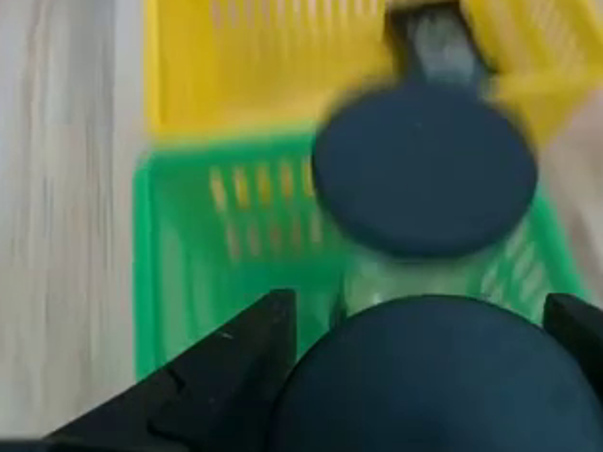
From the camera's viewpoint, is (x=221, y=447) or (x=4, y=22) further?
(x=4, y=22)

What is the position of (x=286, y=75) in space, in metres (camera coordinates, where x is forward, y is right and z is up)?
(0.271, -0.006, 0.065)

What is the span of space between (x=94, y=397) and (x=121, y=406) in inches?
6.04

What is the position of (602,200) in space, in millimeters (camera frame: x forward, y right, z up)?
(230, 116, 10)

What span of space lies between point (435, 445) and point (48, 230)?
0.206m

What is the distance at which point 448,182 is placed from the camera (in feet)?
0.393

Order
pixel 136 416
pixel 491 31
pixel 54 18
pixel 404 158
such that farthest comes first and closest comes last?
pixel 54 18, pixel 491 31, pixel 404 158, pixel 136 416

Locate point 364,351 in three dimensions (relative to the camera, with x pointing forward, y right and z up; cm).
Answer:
(7.7, 0.8, -1.5)

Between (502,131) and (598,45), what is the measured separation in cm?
10.2

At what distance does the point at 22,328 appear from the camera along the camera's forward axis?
0.734ft

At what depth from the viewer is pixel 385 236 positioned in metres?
0.115

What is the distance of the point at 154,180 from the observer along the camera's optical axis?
0.596 feet

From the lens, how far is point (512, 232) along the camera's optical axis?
4.55 inches

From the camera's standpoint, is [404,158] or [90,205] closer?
[404,158]

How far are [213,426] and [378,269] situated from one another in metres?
0.066

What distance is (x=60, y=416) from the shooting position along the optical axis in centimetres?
20.8

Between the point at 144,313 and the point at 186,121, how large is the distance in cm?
7.9

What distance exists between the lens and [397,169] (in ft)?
0.400

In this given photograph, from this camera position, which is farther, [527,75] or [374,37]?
[374,37]

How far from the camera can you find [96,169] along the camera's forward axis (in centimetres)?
25.5

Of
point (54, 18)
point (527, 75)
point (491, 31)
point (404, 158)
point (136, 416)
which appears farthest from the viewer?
point (54, 18)

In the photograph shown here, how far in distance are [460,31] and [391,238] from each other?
0.581 ft

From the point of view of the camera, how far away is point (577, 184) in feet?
0.768
